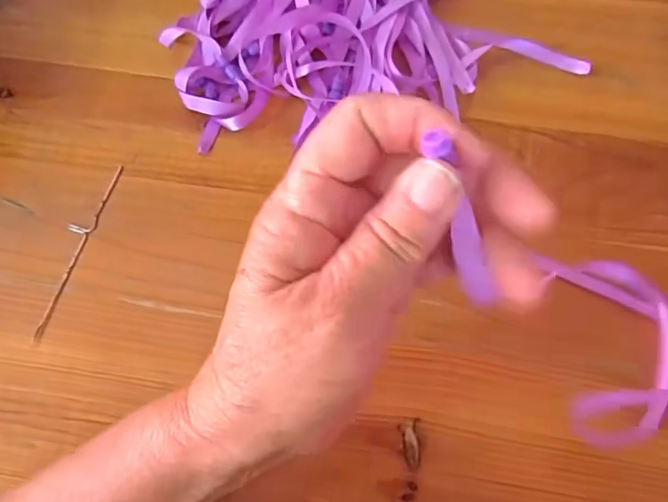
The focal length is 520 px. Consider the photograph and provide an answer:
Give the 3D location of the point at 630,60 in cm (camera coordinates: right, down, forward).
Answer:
(21.5, -13.8, 37.5)

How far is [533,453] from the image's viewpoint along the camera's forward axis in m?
0.289

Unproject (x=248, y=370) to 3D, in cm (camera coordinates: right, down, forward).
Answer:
(-2.5, 3.6, 15.4)

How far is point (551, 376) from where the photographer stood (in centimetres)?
29.9

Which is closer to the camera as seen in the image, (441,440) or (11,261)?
(441,440)

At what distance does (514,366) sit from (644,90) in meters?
0.226

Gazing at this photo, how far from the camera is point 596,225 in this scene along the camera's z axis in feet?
1.086

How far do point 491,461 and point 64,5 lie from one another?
44.5 centimetres

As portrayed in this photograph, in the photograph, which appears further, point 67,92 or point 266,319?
point 67,92

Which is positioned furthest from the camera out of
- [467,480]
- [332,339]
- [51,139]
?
[51,139]

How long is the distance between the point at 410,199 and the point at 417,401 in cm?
17.1

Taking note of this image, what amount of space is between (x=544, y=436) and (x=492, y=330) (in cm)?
6.4

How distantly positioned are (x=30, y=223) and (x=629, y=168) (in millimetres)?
396

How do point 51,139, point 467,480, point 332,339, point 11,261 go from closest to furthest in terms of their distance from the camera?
1. point 332,339
2. point 467,480
3. point 11,261
4. point 51,139

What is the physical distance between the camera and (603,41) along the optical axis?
38.0 cm

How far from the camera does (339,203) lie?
160 mm

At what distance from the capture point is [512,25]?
39.0 centimetres

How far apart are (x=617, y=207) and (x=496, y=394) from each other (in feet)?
0.489

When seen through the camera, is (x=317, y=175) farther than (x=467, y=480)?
No

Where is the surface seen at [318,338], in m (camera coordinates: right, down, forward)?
(-0.004, 0.024, 0.144)

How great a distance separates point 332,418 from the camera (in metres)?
0.159

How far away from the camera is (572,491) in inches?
11.11

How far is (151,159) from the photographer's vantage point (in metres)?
0.346
